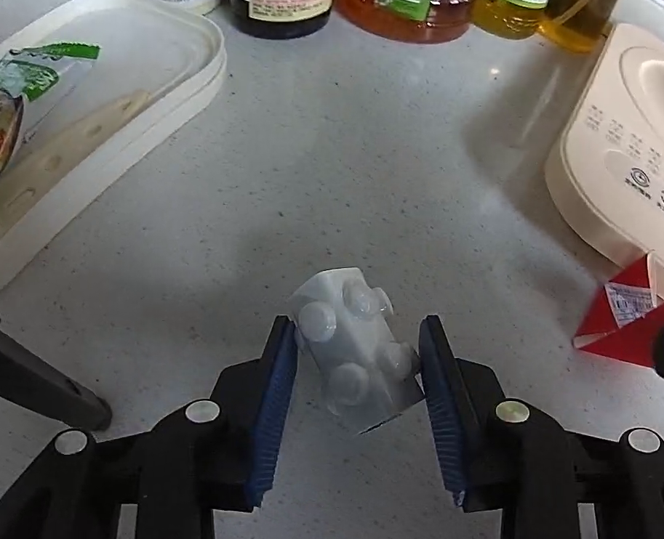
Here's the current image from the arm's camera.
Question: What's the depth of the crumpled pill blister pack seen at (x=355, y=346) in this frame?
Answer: It's roughly 11.0 cm from the lens.

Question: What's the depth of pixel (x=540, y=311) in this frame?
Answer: It's roughly 15.1 cm from the lens.

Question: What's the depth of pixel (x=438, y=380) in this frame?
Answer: It's roughly 9.6 cm from the lens.

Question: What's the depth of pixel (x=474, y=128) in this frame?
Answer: It's roughly 19.4 cm from the lens.

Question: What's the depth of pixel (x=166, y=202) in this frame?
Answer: It's roughly 16.1 cm from the lens.

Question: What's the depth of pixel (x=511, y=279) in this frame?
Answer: It's roughly 15.7 cm from the lens.

